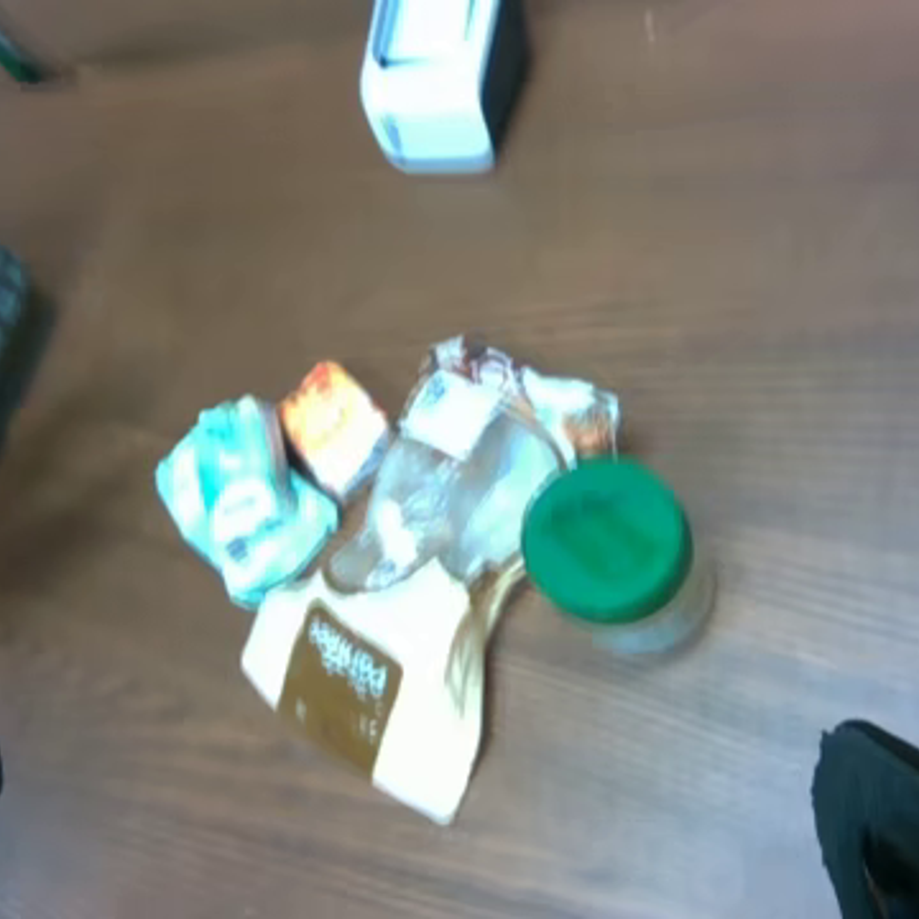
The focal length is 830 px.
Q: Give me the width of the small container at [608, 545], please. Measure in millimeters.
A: 61 mm
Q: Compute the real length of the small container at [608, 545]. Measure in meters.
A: close to 0.093 m
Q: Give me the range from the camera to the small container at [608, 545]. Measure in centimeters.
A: Roughly 32.4 cm.
